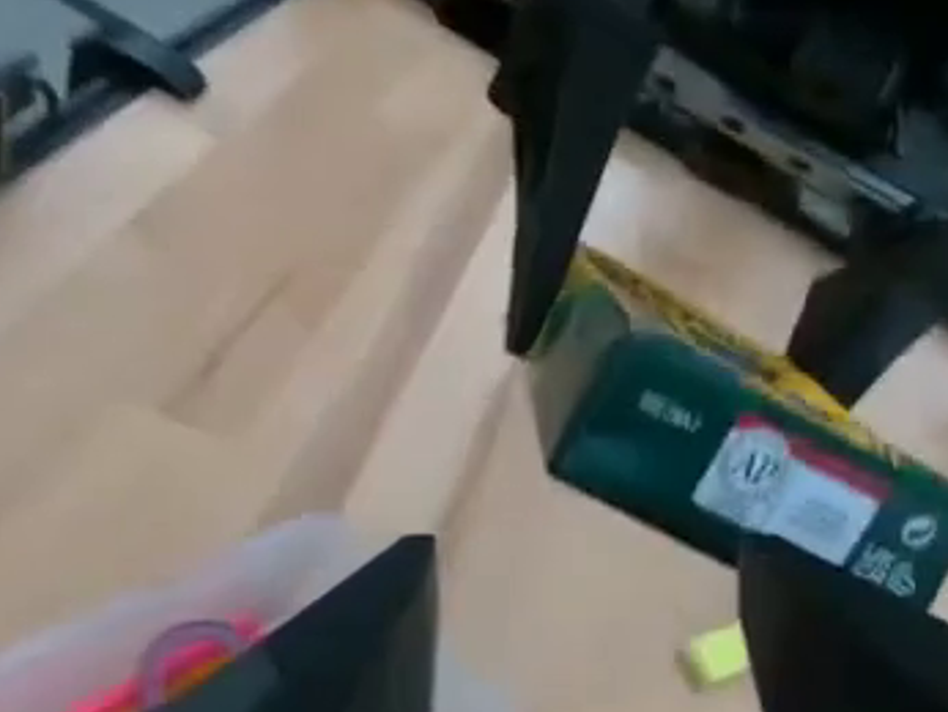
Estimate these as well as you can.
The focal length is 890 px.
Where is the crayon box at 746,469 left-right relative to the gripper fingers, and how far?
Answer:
Right: 2.8 cm
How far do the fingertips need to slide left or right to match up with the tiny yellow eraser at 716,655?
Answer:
Right: 7.9 cm
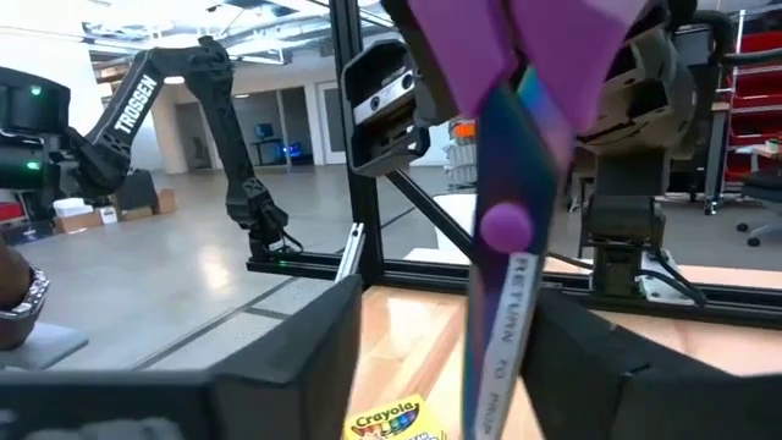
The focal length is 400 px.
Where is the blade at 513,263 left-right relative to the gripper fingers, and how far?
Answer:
Right: 1.3 cm
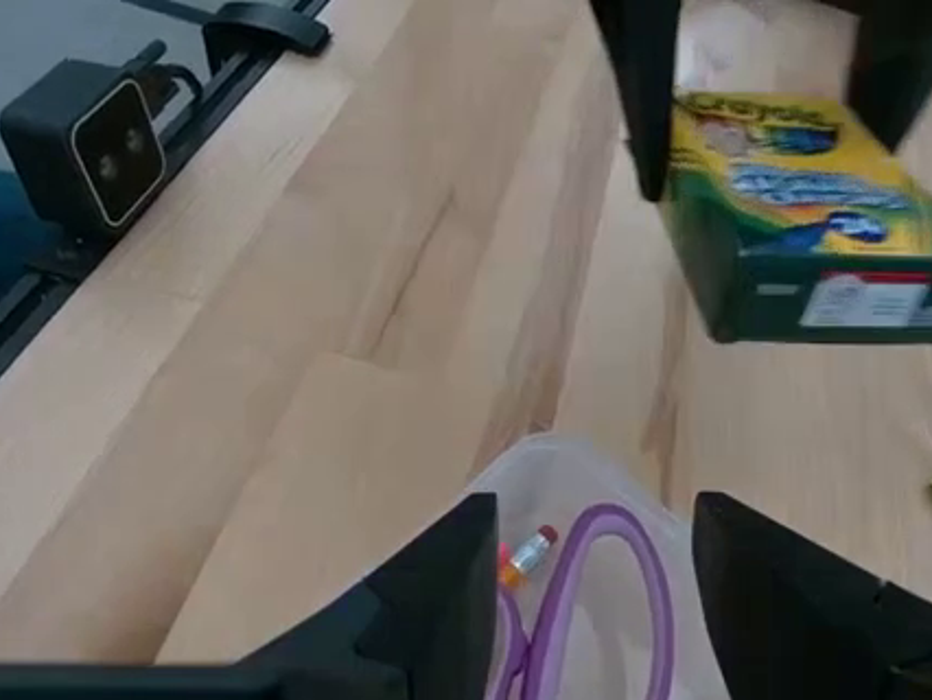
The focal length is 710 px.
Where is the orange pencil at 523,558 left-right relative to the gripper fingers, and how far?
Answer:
Left: 1.1 cm
